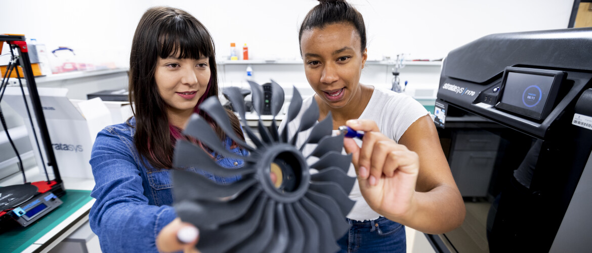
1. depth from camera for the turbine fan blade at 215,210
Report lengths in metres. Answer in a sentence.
The depth is 0.369m.
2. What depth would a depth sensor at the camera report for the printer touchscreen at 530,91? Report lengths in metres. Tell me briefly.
Roughly 0.617m.
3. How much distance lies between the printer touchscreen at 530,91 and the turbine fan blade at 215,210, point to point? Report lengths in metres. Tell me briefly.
Looks like 0.650m.
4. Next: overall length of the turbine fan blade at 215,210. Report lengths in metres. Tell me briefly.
Roughly 0.102m at its longest.
